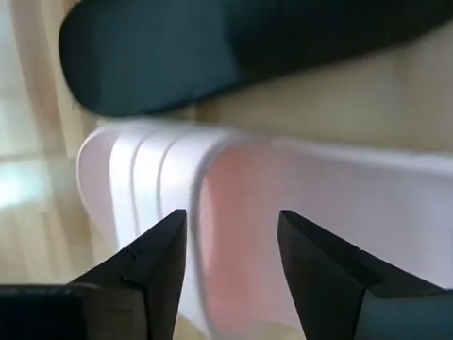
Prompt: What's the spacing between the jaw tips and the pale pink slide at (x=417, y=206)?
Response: ~72 mm.

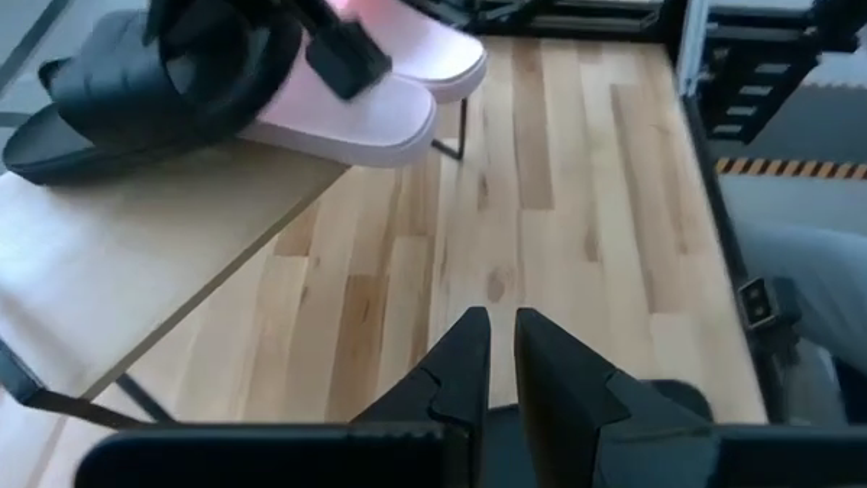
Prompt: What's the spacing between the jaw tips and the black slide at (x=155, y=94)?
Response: ~247 mm.

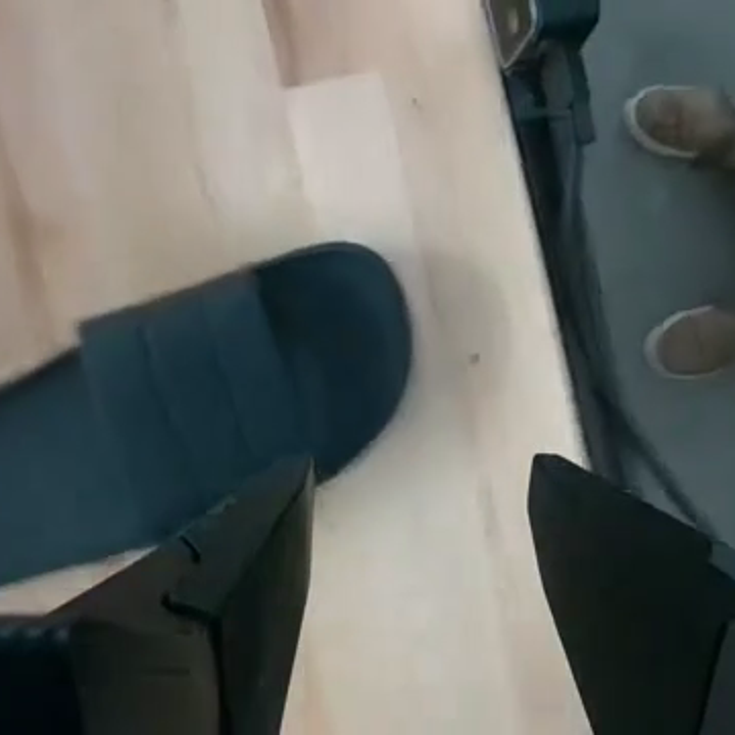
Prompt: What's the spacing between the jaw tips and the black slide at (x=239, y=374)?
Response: ~151 mm.

